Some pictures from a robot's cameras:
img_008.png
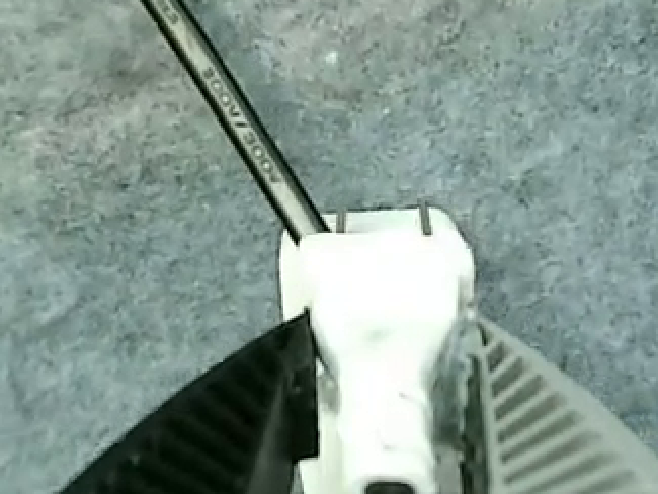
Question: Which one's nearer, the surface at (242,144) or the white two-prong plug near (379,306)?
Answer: The white two-prong plug near (379,306) sits closer.

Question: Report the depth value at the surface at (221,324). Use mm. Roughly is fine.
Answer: About 166 mm from the camera.

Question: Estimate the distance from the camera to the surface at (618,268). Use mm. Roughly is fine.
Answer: The depth is 166 mm.

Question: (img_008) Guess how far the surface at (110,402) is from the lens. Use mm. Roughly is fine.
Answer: Approximately 169 mm.

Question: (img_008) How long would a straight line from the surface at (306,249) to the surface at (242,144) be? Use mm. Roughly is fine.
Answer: Just about 24 mm.

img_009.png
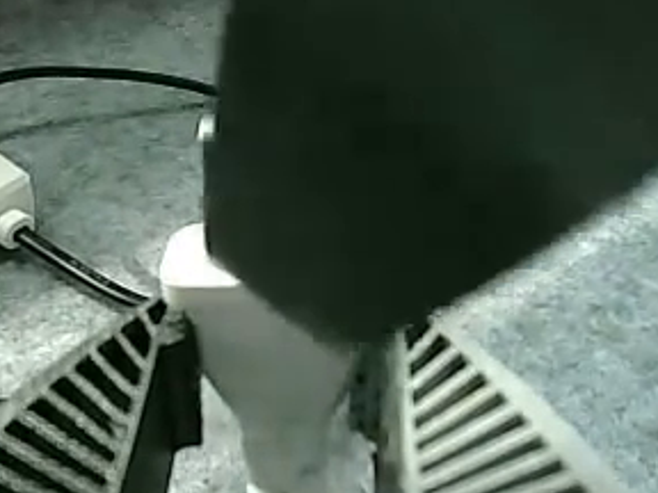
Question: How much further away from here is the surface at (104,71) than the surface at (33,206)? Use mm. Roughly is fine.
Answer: Looks like 49 mm.

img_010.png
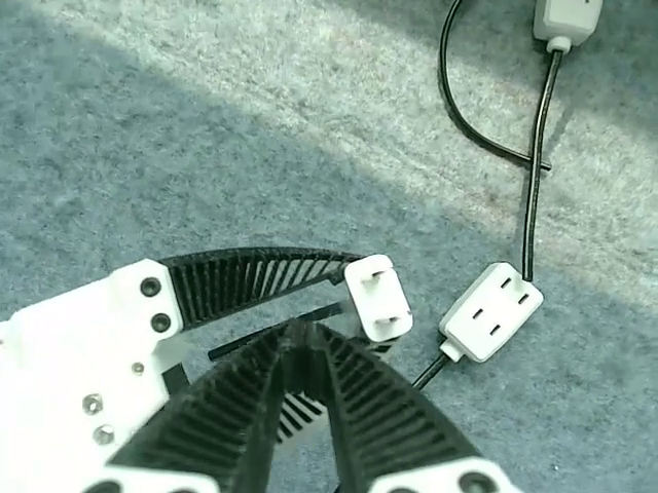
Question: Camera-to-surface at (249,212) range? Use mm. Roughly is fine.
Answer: Around 258 mm.

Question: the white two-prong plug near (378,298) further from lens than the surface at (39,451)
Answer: Yes

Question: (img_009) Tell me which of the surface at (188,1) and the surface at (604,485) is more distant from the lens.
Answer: The surface at (188,1) lies farther out.

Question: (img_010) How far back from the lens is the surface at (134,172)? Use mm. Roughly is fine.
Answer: Around 258 mm.

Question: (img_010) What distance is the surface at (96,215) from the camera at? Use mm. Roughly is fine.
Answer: The surface at (96,215) sits about 258 mm away.

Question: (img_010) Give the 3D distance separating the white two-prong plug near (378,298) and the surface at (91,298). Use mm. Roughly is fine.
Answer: I get 79 mm.

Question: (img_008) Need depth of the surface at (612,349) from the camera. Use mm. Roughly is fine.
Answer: 170 mm, roughly.

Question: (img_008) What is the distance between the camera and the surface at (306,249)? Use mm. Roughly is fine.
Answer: About 136 mm.

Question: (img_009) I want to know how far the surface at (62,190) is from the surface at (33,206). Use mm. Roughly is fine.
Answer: That's roughly 22 mm.

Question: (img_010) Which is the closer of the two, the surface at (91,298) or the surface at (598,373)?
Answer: The surface at (91,298) is closest.

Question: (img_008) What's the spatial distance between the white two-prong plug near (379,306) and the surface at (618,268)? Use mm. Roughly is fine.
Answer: Somewhere around 59 mm.

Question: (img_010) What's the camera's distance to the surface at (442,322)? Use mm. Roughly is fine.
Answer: Its depth is about 247 mm.

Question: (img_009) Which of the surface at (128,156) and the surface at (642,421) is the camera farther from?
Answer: I'd go with the surface at (128,156).

